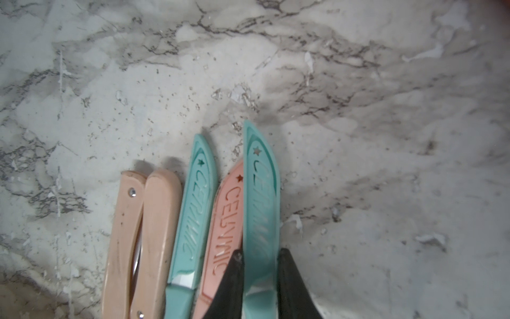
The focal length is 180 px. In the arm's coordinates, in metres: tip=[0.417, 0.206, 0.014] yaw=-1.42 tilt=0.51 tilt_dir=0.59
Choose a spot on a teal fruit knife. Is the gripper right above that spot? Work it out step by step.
Teal fruit knife: pixel (260, 206)
Going straight down, the gripper lands at: (257, 260)
Gap right in the picture ≈ 0.003 m
Gap up in the picture ≈ 0.029 m
Picture right, in the arm's axes = (cos(yaw), sin(yaw)) = (cos(-1.42), sin(-1.42)) = (0.150, -0.989)
Picture up, in the arm's axes = (-sin(yaw), cos(yaw)) = (0.989, 0.150)
Move = gap right × picture right + gap up × picture up = 0.003 × (0.150, -0.989) + 0.029 × (0.989, 0.150) = (0.029, 0.001) m
Goal = tip + move = (0.417, 0.206) + (0.029, 0.001) = (0.446, 0.207) m
Length of the move = √(0.029² + 0.001²) = 0.029 m
Lined up (within 0.02 m)? 0.029 ≥ 0.02, so no
